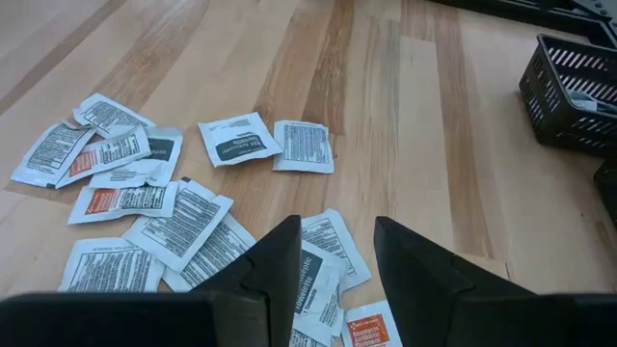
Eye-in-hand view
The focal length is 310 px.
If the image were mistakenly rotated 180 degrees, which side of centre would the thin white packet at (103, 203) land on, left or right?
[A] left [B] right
B
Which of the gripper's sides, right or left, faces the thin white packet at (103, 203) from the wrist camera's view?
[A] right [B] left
B
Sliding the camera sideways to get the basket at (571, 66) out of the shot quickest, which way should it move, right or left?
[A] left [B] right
A
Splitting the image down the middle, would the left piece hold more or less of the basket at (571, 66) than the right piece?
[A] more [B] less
B
